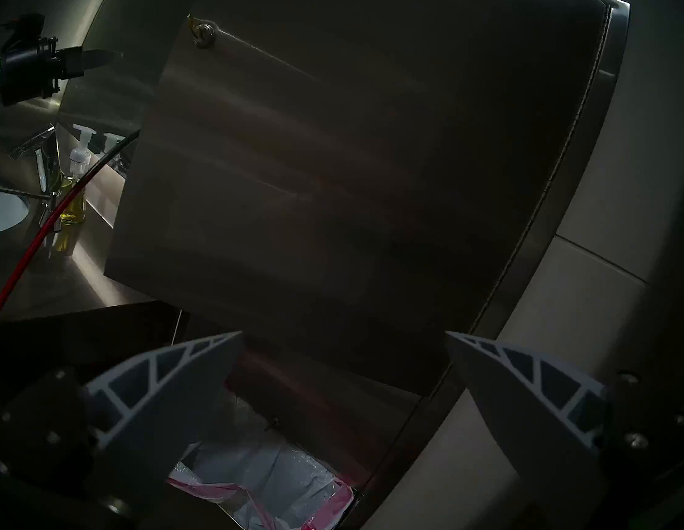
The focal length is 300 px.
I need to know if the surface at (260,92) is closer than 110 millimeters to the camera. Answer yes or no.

no

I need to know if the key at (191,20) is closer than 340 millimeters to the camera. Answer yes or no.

yes

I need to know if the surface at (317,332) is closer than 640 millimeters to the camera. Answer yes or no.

yes

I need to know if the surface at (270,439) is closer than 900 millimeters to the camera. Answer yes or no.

yes

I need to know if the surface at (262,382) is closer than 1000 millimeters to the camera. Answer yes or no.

yes

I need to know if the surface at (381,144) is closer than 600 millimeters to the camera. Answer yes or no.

yes

